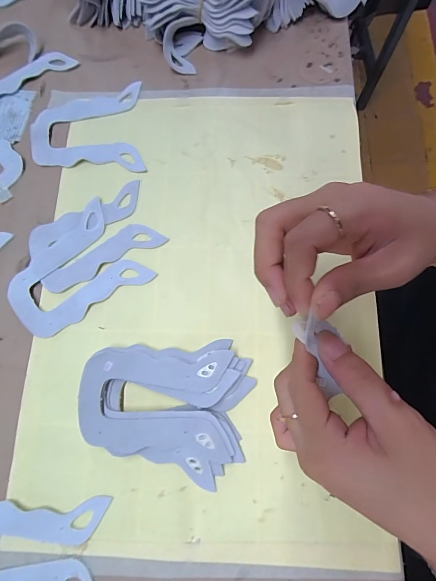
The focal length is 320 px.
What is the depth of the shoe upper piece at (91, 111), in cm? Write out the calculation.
Opposite edges: (31, 155), (139, 155)
Actual size ≈ 11.8 cm
Size in the image = 139 - 31 = 108 px
Distance from the camera = focal length · actual size / size in the image = 320 · 11.8 / 108 = 35.0 cm
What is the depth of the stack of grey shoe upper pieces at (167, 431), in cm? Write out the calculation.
Opposite edges: (79, 384), (256, 384)
Actual size ≈ 14.9 cm
Size in the image = 256 - 79 = 177 px
Distance from the camera = focal length · actual size / size in the image = 320 · 14.9 / 177 = 26.9 cm
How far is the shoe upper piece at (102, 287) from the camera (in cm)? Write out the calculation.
Opposite edges: (20, 321), (165, 237)
Actual size ≈ 16.2 cm
Size in the image = √((165 - 20)² + (321 - 237)²) = 168 px
Distance from the camera = focal length · actual size / size in the image = 320 · 16.2 / 168 = 30.9 cm
